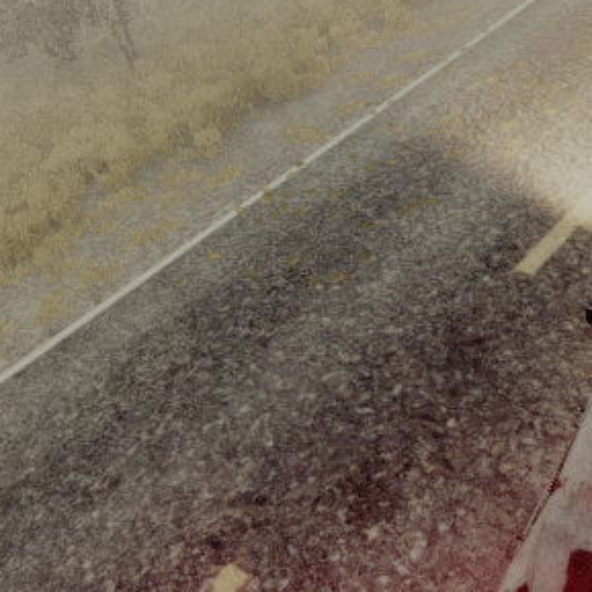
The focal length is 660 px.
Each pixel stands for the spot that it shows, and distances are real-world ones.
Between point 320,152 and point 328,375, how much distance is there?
4.58 meters

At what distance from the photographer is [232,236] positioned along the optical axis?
24.8ft

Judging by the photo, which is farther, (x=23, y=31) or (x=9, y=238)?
(x=23, y=31)

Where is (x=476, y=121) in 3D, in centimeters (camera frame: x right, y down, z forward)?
(212, -202, 853)

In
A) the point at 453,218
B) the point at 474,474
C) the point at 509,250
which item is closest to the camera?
the point at 474,474

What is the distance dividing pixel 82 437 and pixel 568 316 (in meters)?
3.91

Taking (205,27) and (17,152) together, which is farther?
(205,27)

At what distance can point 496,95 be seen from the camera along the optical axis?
9074 mm

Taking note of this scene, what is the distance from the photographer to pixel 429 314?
18.2 feet

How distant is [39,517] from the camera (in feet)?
14.7

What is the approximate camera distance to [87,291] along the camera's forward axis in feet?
24.9

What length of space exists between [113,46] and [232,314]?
40.1 ft

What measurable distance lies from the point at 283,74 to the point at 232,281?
19.1 feet

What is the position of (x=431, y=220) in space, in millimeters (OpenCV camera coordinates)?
(1296, -692, 6798)

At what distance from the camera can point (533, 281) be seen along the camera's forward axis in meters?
5.64

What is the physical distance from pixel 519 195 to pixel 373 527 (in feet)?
13.4

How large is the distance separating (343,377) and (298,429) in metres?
0.61

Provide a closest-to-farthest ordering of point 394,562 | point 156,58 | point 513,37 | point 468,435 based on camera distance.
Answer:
point 394,562
point 468,435
point 513,37
point 156,58

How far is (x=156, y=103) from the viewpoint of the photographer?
1281 cm

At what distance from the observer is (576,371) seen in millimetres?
4721

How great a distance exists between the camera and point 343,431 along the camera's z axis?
463 cm

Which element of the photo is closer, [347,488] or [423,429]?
[347,488]

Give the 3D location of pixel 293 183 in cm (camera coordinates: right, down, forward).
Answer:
(-7, -133, 838)
